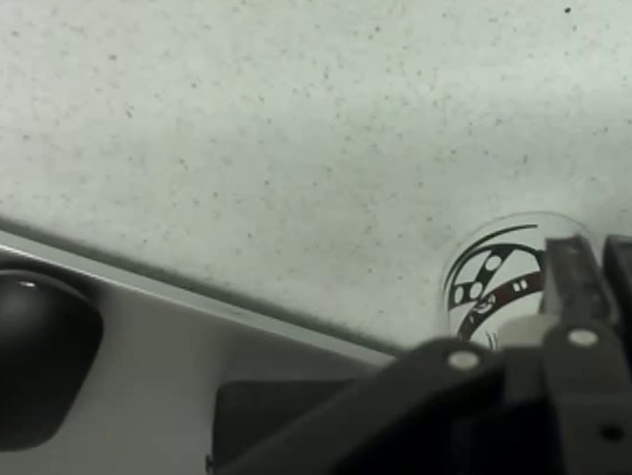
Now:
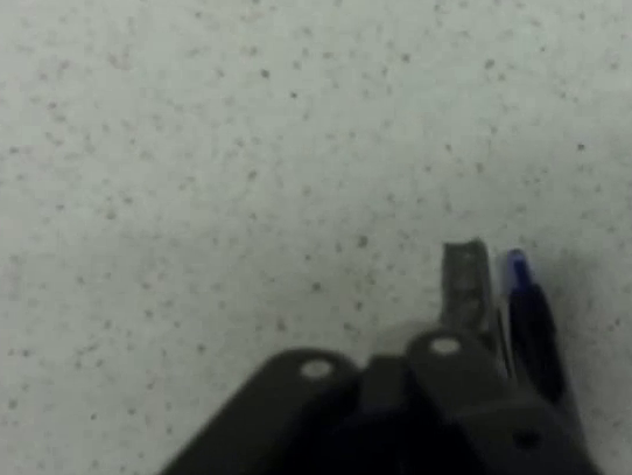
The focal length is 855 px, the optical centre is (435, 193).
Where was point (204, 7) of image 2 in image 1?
out of view
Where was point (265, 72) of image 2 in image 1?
out of view
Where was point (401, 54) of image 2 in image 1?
out of view
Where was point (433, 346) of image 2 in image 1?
on the gripper
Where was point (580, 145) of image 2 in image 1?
out of view
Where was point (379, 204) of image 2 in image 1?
out of view
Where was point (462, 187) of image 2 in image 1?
out of view
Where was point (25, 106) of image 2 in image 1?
out of view
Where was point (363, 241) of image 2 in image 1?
out of view
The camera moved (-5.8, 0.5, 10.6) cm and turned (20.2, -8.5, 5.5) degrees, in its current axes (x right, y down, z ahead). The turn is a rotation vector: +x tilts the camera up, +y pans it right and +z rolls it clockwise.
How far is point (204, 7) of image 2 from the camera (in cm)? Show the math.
Same point in image 1: out of view, so can't triangulate
Depth ≈ 20.1 cm
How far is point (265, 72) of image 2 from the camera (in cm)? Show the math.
Same point in image 1: out of view, so can't triangulate
Depth ≈ 20.5 cm
